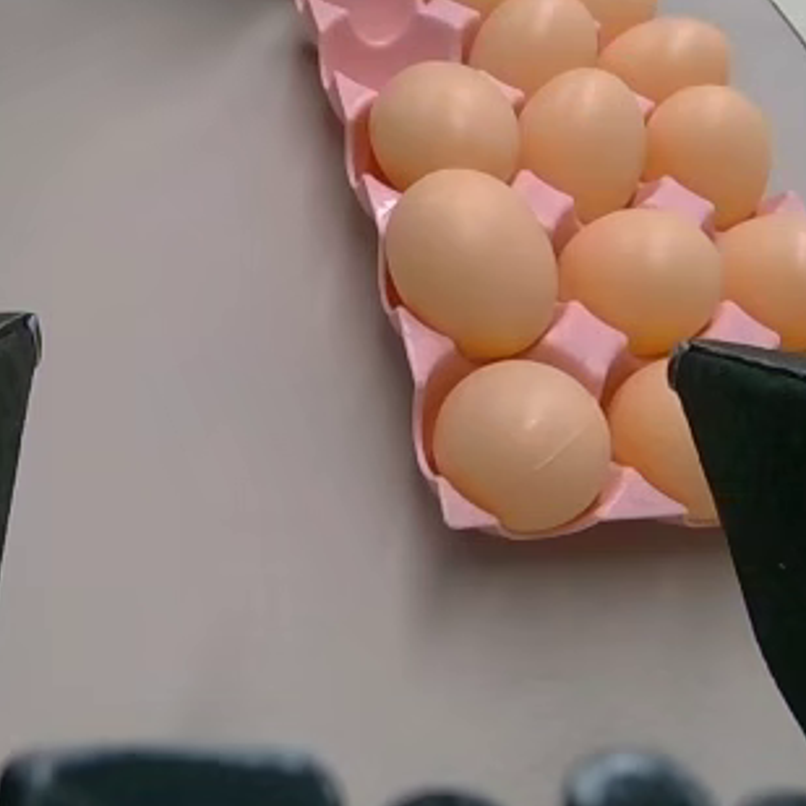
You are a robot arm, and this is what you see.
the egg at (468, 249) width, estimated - 4.7 cm
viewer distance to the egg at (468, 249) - 24.6 cm
